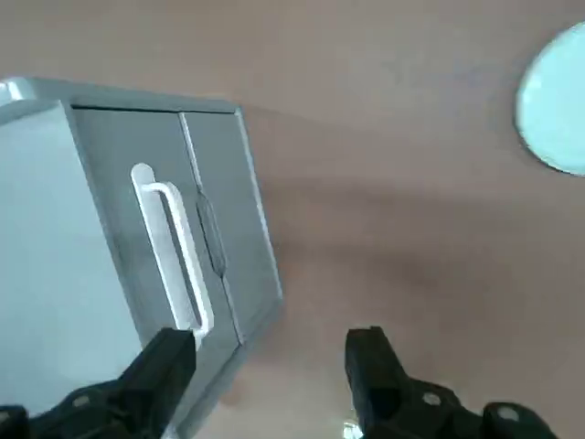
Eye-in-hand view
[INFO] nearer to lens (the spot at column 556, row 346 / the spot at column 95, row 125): The spot at column 95, row 125.
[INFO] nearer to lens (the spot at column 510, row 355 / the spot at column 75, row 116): The spot at column 75, row 116.
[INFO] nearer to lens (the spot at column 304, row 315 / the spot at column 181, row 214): The spot at column 181, row 214.
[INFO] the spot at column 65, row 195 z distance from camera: 299 mm.
